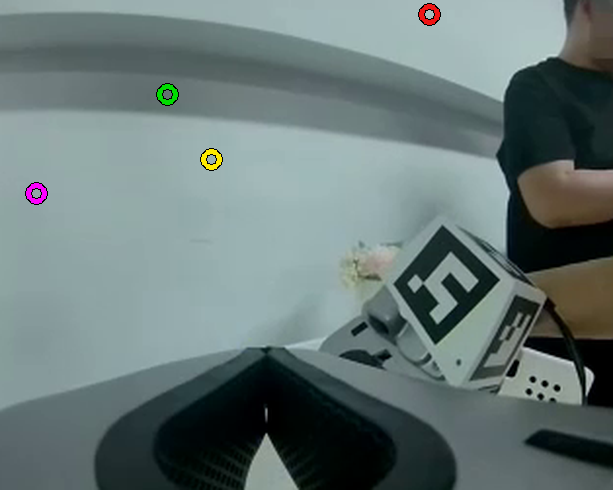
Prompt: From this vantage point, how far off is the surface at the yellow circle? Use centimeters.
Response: 64.4cm

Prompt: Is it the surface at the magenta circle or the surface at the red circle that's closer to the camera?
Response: the surface at the magenta circle

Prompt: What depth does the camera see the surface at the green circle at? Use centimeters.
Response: 57.3cm

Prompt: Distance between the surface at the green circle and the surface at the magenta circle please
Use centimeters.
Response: 38.6cm

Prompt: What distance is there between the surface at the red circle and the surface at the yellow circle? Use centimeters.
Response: 73.0cm

